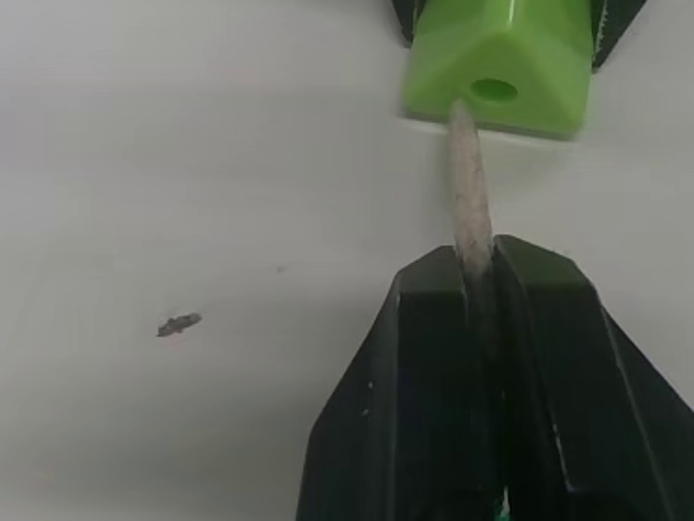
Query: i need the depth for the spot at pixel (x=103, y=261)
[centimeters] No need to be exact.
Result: 13 cm
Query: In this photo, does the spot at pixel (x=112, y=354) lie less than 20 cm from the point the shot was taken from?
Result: yep
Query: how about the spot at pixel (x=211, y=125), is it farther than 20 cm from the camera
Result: nope
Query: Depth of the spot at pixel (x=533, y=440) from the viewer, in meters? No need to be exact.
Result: 0.06 m
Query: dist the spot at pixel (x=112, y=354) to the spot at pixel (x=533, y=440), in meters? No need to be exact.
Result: 0.08 m
